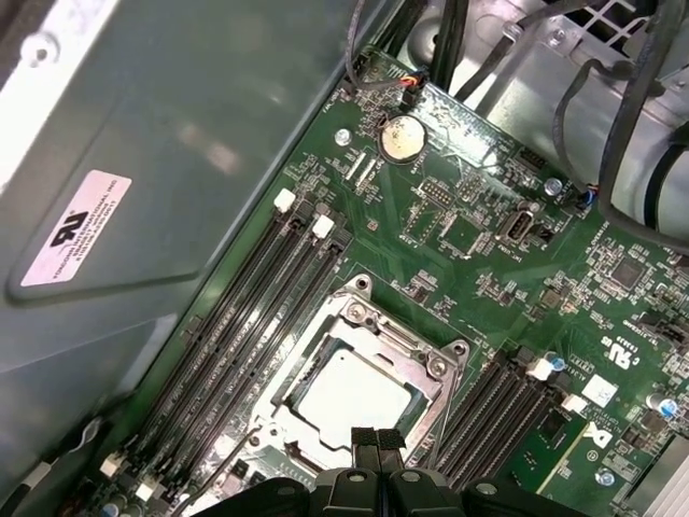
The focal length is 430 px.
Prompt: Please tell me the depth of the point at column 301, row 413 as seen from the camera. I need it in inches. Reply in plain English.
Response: The depth is 7.9 inches.

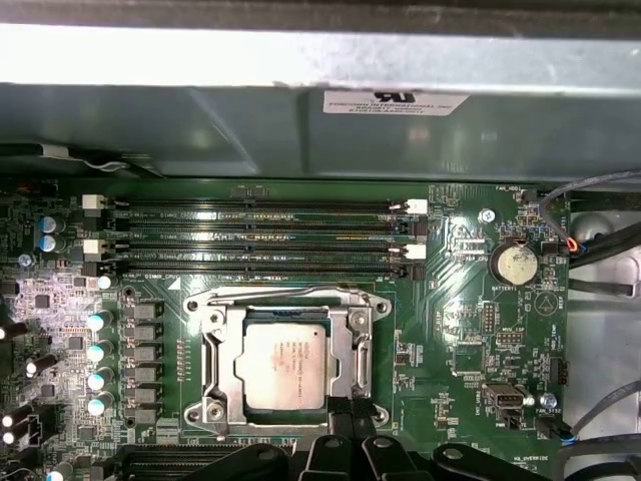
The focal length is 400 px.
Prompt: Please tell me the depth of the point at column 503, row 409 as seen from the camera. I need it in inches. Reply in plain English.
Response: The depth is 7.9 inches.

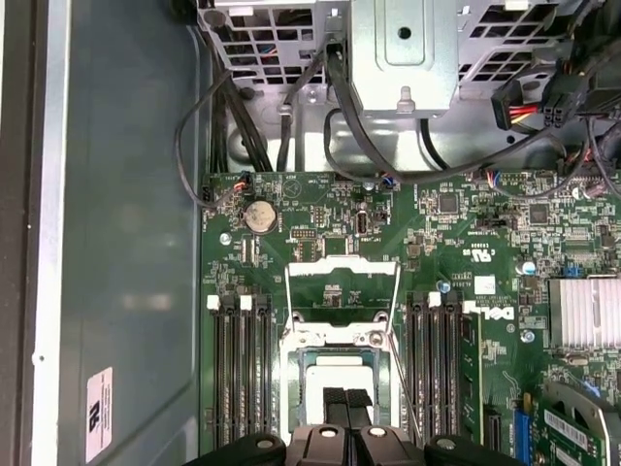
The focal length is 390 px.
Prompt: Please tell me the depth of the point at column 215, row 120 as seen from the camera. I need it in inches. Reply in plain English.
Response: The depth is 10.7 inches.

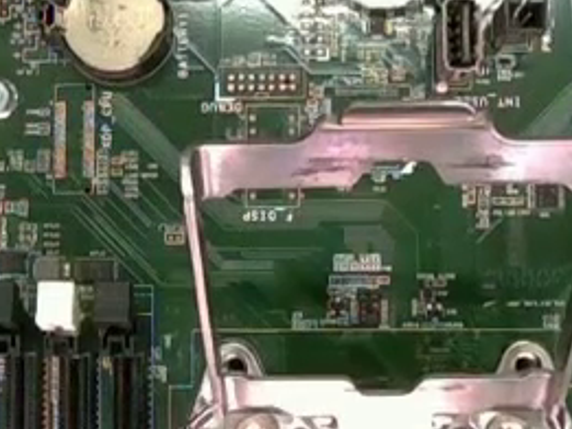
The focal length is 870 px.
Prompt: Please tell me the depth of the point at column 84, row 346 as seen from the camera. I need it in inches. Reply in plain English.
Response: The depth is 6.4 inches.

